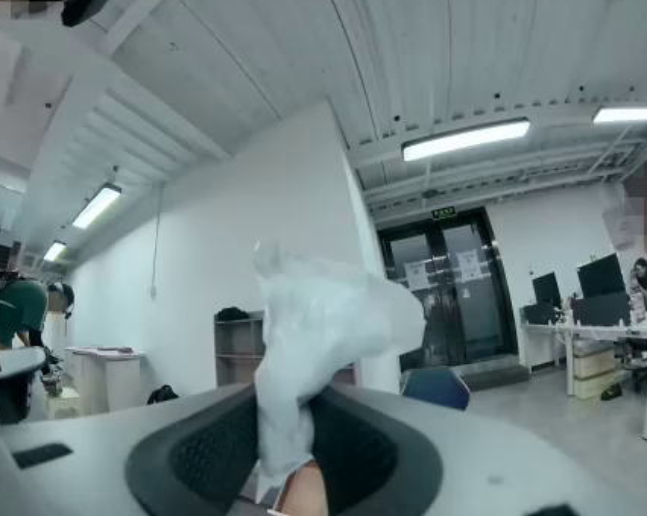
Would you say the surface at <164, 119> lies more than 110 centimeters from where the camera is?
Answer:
Yes.
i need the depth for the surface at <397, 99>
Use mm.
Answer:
1840
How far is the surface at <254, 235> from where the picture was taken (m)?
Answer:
1.602
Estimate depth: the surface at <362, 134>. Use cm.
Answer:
222.1
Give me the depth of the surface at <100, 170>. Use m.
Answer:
1.762
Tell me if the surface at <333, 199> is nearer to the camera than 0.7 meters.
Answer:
No.
